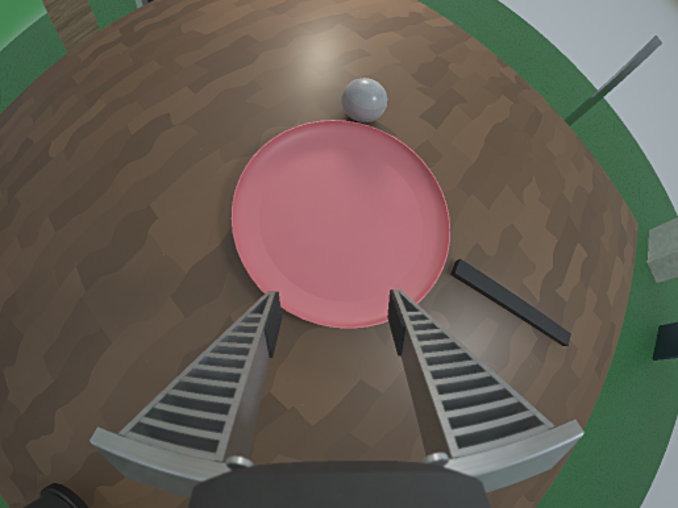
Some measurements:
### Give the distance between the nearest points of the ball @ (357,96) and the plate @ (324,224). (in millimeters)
approx. 5mm

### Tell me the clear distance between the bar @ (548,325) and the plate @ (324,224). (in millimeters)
approx. 21mm

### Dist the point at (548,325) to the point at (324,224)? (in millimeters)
approx. 319mm

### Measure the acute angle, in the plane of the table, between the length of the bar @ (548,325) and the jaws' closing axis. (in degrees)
approx. 30 deg

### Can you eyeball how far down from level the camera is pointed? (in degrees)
approx. 72 deg

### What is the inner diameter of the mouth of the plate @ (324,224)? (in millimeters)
approx. 229mm

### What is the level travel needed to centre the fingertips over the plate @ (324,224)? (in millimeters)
approx. 112mm

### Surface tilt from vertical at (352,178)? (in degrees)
approx. 90 deg

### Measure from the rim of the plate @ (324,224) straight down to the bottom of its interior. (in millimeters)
approx. 18mm

